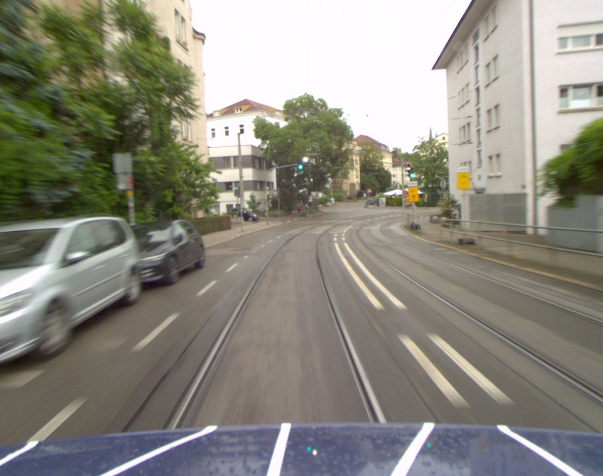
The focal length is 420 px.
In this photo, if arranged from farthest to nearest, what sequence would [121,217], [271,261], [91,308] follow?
[121,217], [271,261], [91,308]

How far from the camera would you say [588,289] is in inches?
322

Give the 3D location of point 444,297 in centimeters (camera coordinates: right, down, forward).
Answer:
(261, 109, 799)

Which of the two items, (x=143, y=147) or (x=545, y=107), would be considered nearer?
(x=143, y=147)

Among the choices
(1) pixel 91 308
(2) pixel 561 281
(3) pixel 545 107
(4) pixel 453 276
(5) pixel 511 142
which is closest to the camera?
(1) pixel 91 308

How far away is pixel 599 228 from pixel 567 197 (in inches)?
80.3

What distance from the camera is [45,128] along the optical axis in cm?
1163

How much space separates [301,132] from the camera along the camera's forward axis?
5213cm

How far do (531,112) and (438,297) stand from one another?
1652 centimetres

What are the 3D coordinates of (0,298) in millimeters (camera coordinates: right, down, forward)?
(-3217, 635, 4423)

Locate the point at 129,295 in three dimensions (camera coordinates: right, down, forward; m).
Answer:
(-3.03, 1.00, 7.36)

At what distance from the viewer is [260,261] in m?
13.2

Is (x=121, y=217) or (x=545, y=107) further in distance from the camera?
(x=545, y=107)

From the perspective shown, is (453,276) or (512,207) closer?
(453,276)

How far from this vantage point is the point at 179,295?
874cm

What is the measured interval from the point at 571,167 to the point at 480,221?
29.5 feet

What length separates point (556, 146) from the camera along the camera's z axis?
20377 mm

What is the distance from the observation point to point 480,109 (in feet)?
91.9

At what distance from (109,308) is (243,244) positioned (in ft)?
45.8

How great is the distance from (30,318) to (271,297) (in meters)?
4.29

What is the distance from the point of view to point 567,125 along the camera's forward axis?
66.4 ft

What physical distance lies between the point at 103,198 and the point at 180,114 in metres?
4.49

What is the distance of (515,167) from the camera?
22.3 metres
